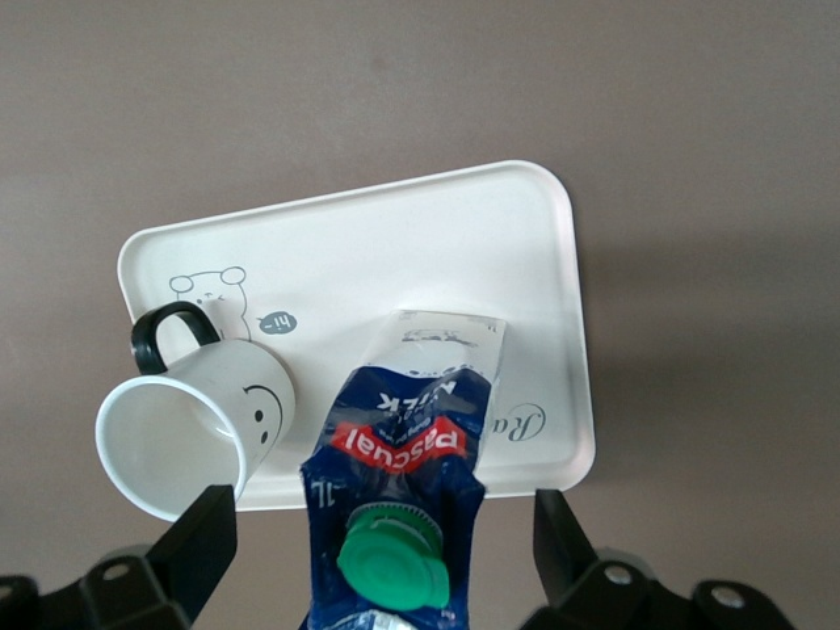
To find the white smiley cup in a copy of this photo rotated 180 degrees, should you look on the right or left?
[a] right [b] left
[a] right
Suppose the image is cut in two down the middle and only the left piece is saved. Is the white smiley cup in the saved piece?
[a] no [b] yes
[b] yes
